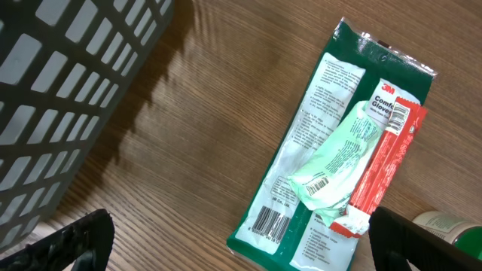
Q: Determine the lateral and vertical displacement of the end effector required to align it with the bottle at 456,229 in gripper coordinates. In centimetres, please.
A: It's 21.1 centimetres to the right and 11.6 centimetres down in the gripper's frame.
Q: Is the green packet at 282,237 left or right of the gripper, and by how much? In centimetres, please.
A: 4.4 centimetres to the right, more or less.
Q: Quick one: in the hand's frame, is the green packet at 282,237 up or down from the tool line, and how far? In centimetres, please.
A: Move the gripper 14.7 centimetres down.
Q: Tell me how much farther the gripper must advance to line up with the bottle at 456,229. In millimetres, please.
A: Estimated 104 millimetres.
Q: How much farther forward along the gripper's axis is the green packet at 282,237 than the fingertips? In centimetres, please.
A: Roughly 12.2 centimetres ahead of the tips.
